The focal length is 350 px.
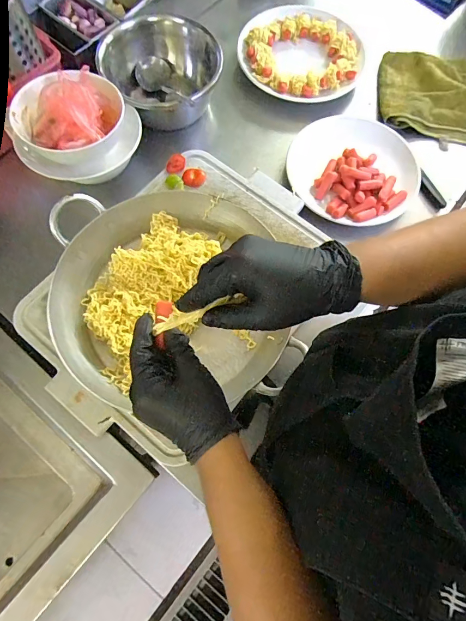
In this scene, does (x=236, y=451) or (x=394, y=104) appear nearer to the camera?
(x=236, y=451)

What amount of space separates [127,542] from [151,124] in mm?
1316

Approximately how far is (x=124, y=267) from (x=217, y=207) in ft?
0.544

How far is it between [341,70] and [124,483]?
83.5 cm

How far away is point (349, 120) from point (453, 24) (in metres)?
0.465

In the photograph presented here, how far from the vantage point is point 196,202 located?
539 mm

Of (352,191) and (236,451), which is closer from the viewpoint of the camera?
(236,451)

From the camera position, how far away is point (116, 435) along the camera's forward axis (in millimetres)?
506

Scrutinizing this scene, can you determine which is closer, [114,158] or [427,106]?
[114,158]

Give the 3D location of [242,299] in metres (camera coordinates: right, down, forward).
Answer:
(0.008, -0.009, 0.281)

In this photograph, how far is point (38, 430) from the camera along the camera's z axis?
51.3cm

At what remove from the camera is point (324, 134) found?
651 millimetres

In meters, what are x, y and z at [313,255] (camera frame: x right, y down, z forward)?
(0.064, -0.043, 0.276)

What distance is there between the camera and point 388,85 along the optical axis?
71.0cm

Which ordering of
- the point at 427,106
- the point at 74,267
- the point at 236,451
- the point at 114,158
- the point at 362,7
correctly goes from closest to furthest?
the point at 236,451 < the point at 74,267 < the point at 114,158 < the point at 427,106 < the point at 362,7

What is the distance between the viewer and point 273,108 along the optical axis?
2.298 ft

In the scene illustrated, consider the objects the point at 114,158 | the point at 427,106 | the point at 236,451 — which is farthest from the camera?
the point at 427,106

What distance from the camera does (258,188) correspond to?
609 mm

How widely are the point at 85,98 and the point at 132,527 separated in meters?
1.337

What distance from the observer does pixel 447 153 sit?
27.04 inches

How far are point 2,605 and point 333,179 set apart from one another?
2.618ft

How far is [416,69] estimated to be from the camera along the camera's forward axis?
0.709 m

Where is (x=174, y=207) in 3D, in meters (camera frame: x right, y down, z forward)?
(-0.091, -0.160, 0.549)
